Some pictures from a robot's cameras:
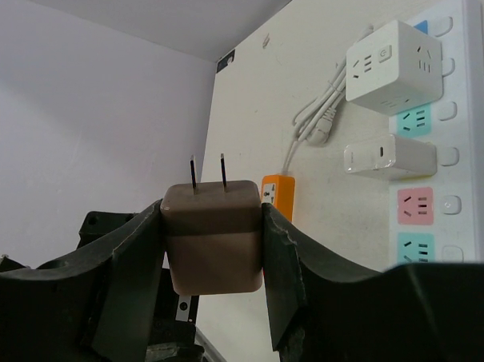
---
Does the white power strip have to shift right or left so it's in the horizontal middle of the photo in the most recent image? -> left
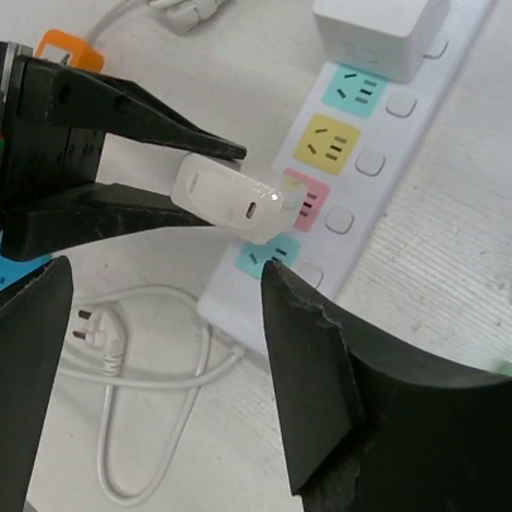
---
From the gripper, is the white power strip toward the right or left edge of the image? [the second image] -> right
